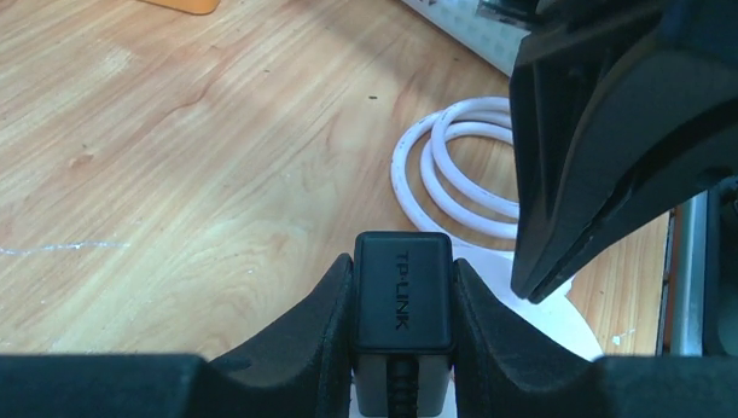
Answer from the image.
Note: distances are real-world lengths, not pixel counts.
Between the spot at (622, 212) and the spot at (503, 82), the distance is 21 cm.
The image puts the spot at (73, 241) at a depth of 21 cm.
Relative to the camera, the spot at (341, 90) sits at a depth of 29 cm.
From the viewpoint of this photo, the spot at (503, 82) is 32 cm away.
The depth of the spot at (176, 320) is 20 cm.
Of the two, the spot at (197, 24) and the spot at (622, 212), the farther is the spot at (197, 24).
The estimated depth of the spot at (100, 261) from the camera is 20 cm.
